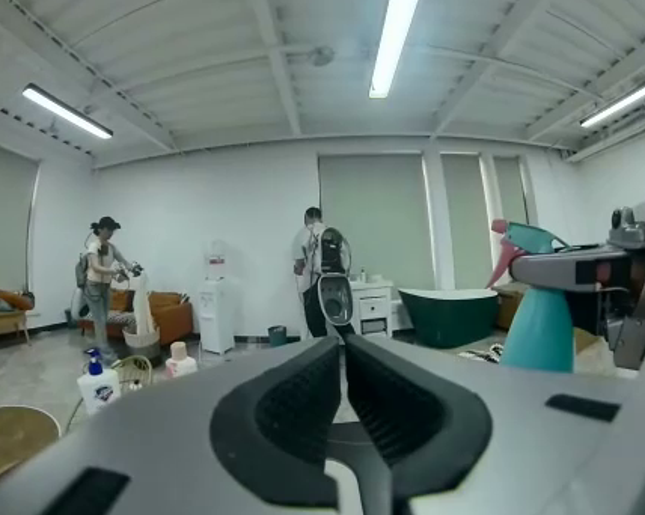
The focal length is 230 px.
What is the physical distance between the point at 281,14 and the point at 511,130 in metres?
3.475

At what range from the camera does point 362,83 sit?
1878mm

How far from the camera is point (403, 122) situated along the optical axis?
99.43 inches

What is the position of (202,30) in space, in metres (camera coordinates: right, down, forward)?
(-0.965, -1.677, 1.099)

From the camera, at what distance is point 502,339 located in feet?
6.801

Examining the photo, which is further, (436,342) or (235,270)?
(235,270)

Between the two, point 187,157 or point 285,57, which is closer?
point 285,57

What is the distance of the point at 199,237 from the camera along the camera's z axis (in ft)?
9.334

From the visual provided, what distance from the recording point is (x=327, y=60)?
1.232 m

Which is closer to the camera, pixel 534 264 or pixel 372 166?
pixel 534 264

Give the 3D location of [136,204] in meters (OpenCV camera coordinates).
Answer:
(-2.822, -0.700, 2.840)

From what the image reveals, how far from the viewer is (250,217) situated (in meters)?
2.831

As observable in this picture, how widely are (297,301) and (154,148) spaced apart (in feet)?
9.942

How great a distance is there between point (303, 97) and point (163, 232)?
2602 millimetres

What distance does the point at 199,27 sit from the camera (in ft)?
3.491

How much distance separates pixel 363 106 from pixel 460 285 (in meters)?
2.698

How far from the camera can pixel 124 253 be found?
2.872 m
